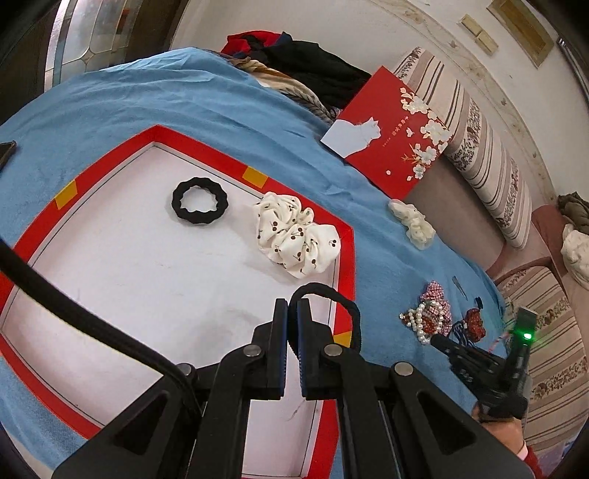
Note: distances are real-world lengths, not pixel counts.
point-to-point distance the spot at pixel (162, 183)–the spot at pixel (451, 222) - 72.3 cm.
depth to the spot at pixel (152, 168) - 19.0 cm.
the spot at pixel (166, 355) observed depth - 11.7 cm.
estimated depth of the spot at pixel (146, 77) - 27.1 cm.
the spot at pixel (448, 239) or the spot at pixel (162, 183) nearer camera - The spot at pixel (162, 183).
